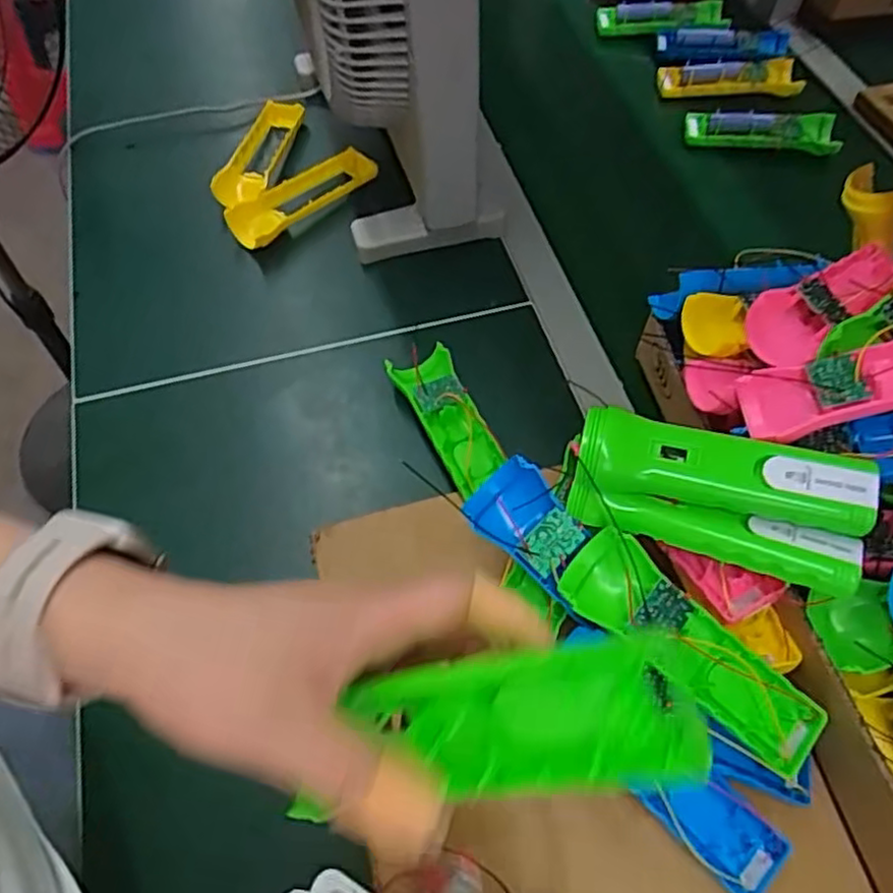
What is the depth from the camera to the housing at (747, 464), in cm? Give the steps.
Edges: (579, 441), (879, 503)
True size parallel to the image plane ~ 16.7 cm
Size in the image = sqrt((879 - 579)**2 + (503 - 441)**2) = 306 px
Focal length ~ 720 px
Distance from the camera = focal length * true size / size in the image = 720 * 16.7 / 306 = 39.3 cm
